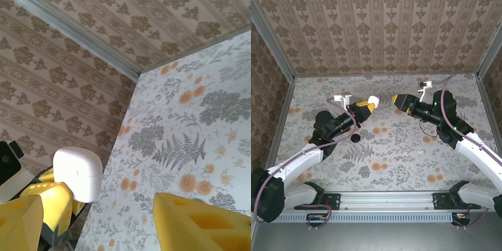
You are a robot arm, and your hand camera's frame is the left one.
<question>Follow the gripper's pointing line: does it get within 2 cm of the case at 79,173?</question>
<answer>No</answer>
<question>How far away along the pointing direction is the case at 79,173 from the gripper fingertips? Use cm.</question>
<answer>The case at 79,173 is 6.2 cm ahead.</answer>
